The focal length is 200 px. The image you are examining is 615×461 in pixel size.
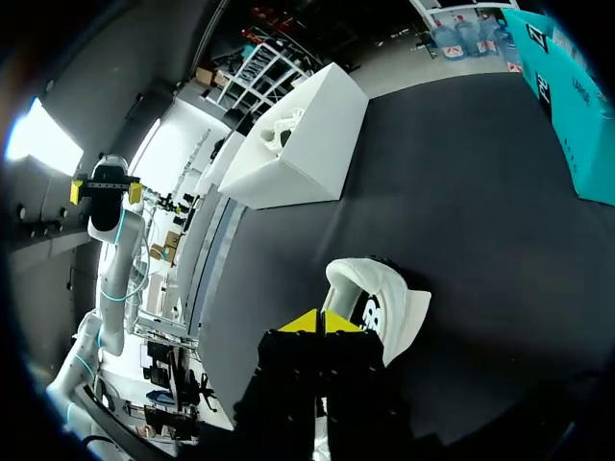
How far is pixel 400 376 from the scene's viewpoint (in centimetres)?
18.3

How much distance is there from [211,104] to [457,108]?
506.8cm

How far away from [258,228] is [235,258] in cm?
14.6

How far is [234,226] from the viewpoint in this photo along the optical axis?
737mm

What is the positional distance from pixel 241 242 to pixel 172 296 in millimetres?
3913

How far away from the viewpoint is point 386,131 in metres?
0.344

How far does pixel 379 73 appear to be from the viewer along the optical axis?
1.906m

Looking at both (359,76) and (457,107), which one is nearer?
(457,107)

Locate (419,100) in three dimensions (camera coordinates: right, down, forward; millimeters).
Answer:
(199, -278, 308)

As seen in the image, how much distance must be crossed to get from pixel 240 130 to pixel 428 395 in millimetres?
3588

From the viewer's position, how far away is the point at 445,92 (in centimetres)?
26.5

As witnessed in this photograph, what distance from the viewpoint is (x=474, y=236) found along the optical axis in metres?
0.184

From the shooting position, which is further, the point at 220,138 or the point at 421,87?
the point at 220,138

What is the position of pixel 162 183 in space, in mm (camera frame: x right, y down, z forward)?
(-3343, -1104, 3165)

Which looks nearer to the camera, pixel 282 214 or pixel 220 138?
pixel 282 214

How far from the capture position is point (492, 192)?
0.178 metres

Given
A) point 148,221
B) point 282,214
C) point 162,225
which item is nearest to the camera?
point 282,214

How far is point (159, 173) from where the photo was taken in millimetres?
3081

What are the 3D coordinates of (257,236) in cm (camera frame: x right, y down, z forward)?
(-18.5, 0.1, 55.6)

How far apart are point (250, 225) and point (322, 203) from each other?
32.5 centimetres

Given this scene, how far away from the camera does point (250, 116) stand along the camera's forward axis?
283.6cm

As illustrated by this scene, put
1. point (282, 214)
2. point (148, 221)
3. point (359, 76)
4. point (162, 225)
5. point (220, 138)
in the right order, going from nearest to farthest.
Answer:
point (282, 214)
point (148, 221)
point (359, 76)
point (162, 225)
point (220, 138)

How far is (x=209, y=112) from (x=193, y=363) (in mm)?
5244
